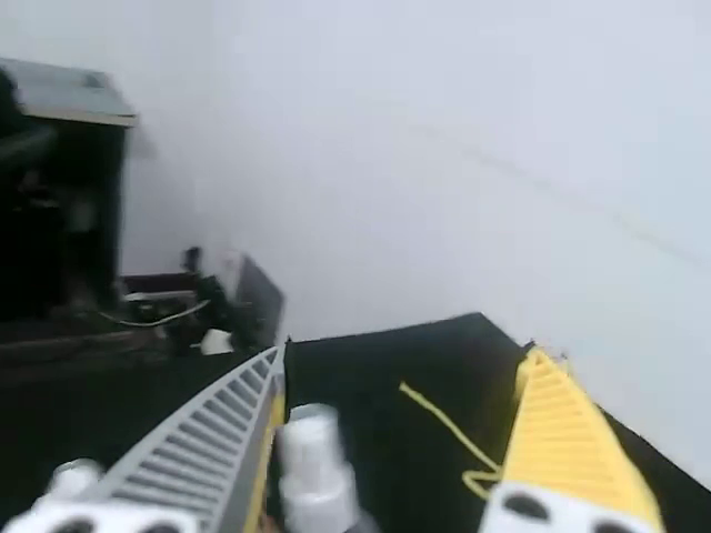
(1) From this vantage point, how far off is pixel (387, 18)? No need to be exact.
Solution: 94 cm
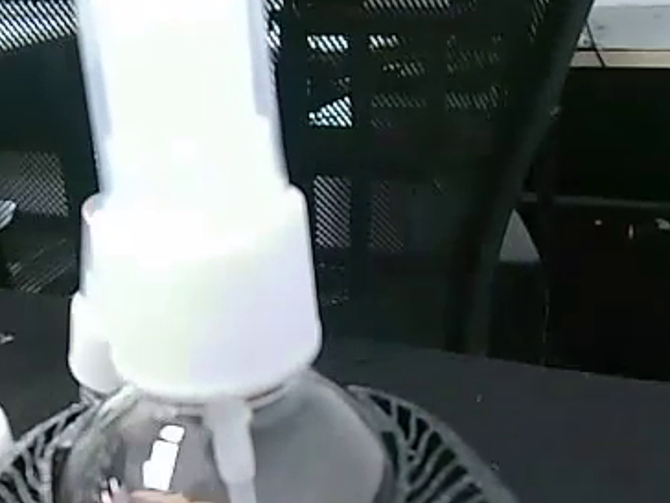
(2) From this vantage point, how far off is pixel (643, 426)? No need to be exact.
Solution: 33 cm
